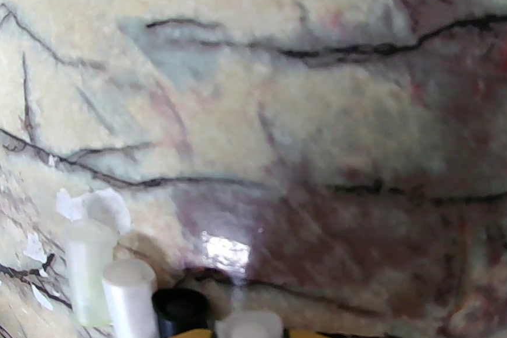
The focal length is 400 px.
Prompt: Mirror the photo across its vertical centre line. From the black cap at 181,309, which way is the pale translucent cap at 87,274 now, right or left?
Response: Right.

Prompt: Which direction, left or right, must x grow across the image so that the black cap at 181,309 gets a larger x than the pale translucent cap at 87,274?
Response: Right.

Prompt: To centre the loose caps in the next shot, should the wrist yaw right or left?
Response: Left.

